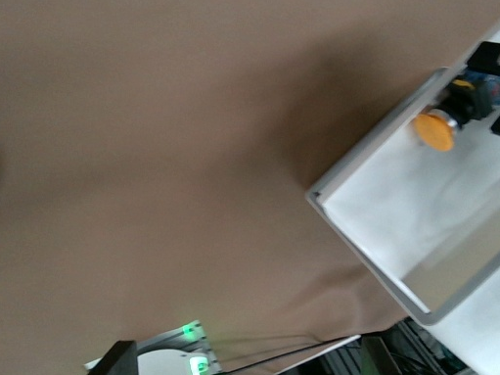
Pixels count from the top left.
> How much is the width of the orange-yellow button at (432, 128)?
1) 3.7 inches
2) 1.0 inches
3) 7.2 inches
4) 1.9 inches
4
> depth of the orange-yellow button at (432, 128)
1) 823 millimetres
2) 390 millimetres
2
